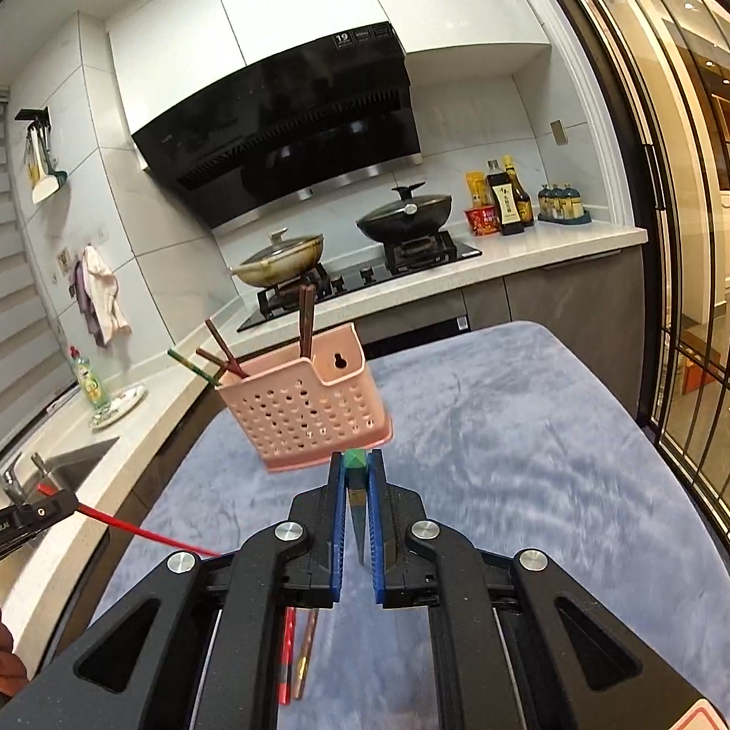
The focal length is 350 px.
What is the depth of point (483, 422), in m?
0.39
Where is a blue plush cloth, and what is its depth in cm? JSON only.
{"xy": [516, 450], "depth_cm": 33.4}
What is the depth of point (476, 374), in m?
0.49
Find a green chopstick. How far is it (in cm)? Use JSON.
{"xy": [173, 353], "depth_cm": 37.2}
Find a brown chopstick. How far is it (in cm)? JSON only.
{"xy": [236, 368], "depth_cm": 38.4}
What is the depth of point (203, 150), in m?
0.86
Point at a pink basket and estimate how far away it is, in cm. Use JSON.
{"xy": [298, 409], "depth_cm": 40.7}
